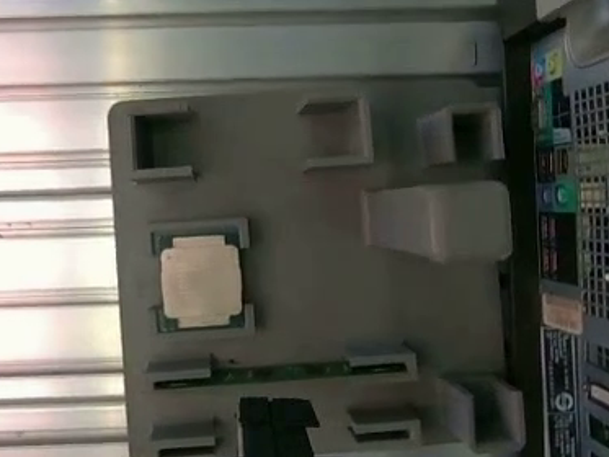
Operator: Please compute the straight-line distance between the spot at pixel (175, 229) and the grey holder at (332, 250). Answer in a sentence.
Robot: Measured point to point, the spot at pixel (175, 229) and the grey holder at (332, 250) are 9.0 centimetres apart.
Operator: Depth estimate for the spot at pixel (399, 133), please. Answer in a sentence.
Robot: The spot at pixel (399, 133) appears at a camera distance of 37.7 centimetres.
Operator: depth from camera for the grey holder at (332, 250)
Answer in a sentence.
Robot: The z-distance from the camera to the grey holder at (332, 250) is 37.4 centimetres.
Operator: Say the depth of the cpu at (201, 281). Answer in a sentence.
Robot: Seen from the camera, the cpu at (201, 281) lies at a depth of 35.0 centimetres.
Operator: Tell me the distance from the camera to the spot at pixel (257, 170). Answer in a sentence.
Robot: By my estimate, the spot at pixel (257, 170) is 36.5 centimetres from the camera.
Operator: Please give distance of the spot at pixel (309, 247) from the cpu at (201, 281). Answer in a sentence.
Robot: Between the spot at pixel (309, 247) and the cpu at (201, 281), the distance is 6.5 centimetres.
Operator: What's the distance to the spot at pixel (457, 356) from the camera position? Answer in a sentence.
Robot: By my estimate, the spot at pixel (457, 356) is 38.7 centimetres from the camera.
